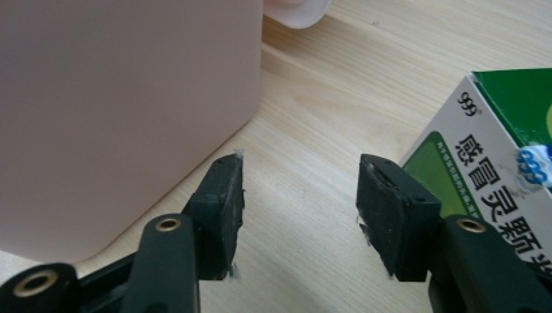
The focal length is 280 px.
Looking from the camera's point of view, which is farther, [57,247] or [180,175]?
[180,175]

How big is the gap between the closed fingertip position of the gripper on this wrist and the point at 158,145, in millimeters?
59

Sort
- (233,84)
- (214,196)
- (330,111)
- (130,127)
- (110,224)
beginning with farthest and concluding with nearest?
(330,111) → (233,84) → (110,224) → (130,127) → (214,196)

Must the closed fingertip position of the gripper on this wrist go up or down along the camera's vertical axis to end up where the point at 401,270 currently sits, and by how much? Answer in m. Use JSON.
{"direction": "down", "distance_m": 0.024}

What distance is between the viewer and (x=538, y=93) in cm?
10.9

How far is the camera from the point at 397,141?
0.623 feet

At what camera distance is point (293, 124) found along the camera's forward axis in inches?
7.59

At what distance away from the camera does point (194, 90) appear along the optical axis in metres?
0.117

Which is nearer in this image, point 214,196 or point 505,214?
point 214,196

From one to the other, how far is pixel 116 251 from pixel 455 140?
163mm

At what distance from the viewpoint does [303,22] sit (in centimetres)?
20.0

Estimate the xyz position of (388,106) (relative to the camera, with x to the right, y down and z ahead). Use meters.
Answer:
(0.083, -0.037, 0.207)

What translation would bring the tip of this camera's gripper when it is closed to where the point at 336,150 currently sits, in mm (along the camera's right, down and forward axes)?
(31, -10, 71)

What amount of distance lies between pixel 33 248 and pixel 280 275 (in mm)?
99

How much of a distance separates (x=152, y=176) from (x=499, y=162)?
0.143 m

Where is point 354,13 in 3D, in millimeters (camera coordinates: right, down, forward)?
(77, -138, 273)

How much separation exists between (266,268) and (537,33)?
0.338 metres

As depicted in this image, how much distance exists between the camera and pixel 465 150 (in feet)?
0.389

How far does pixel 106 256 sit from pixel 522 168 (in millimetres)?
172

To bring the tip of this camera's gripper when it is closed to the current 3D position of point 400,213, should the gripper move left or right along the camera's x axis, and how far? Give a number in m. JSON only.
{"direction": "right", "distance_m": 0.023}

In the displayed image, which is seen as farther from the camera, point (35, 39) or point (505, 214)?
point (505, 214)

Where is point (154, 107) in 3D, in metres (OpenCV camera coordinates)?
(-0.042, -0.017, 0.098)

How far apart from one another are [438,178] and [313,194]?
0.065m

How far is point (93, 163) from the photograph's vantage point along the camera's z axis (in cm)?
9.1

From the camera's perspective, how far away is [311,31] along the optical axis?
0.252 meters

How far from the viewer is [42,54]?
0.258 feet

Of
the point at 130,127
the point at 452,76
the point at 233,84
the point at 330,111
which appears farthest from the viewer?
the point at 452,76
